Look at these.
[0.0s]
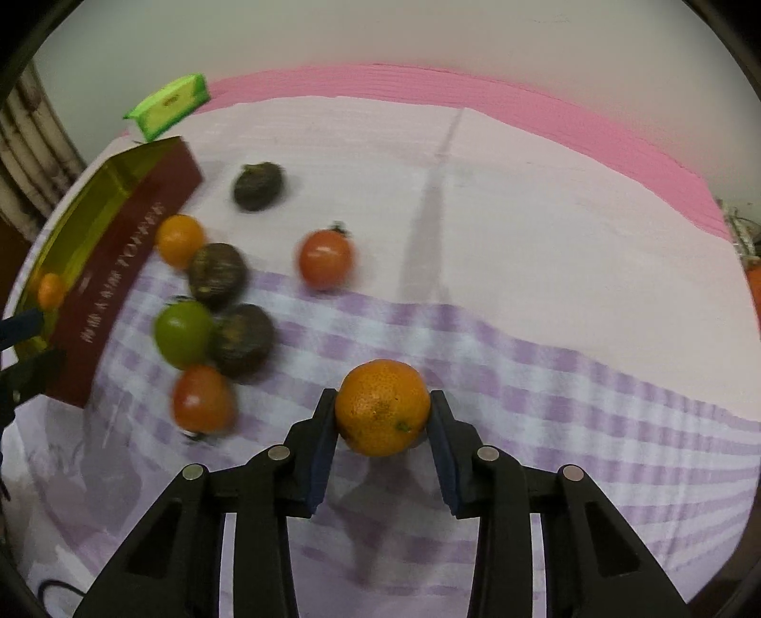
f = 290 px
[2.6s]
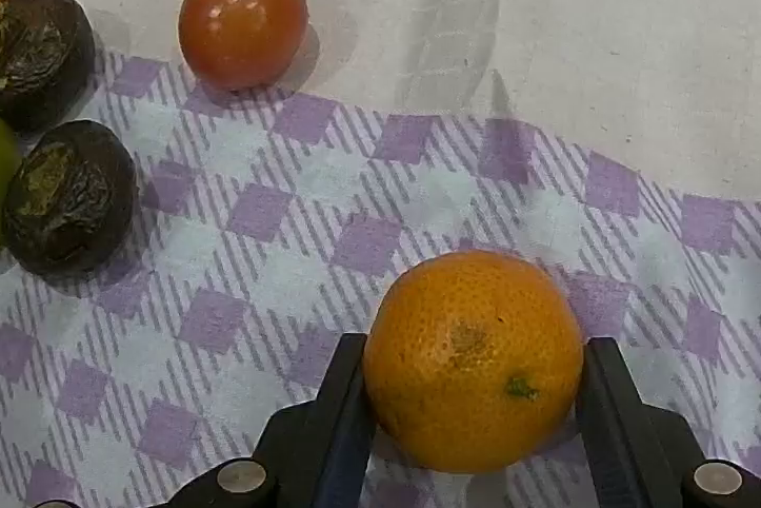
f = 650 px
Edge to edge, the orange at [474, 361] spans four centimetres.
